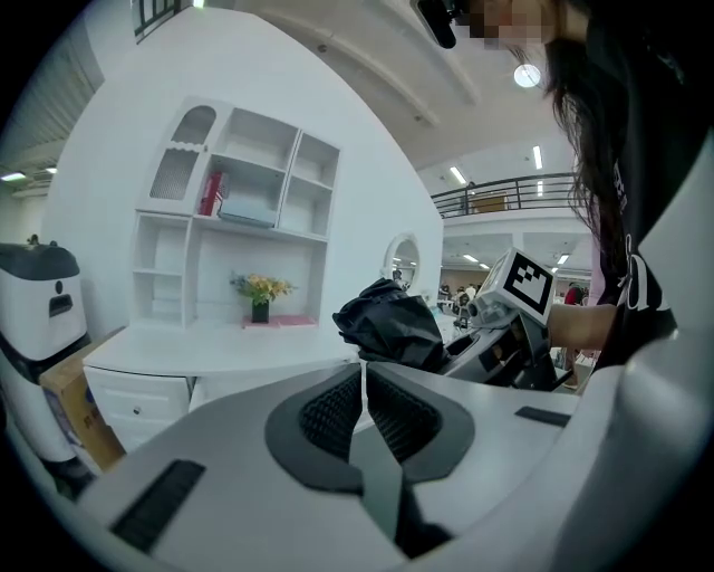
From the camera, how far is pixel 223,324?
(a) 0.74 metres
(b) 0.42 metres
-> (a) 0.74 metres
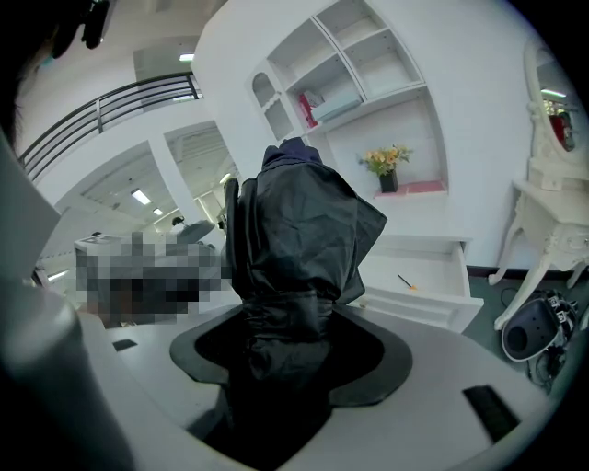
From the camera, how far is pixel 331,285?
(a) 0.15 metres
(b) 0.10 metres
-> (b) 0.10 metres
